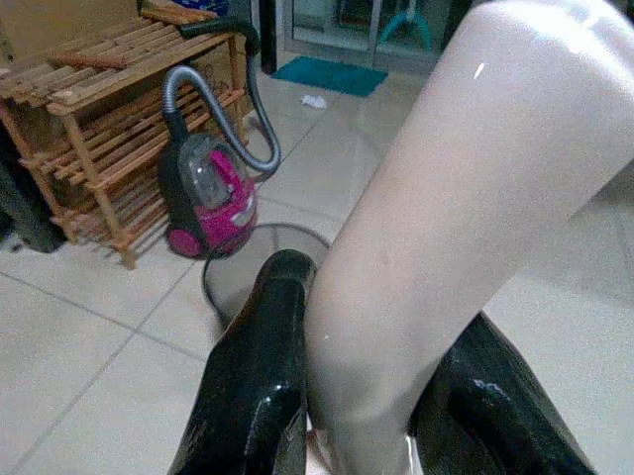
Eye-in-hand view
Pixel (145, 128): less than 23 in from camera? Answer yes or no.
no

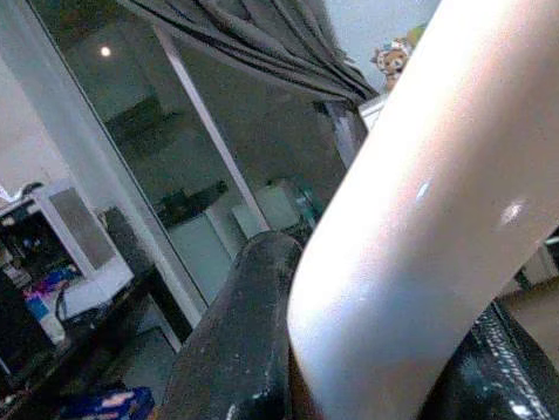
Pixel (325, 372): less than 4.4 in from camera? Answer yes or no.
yes

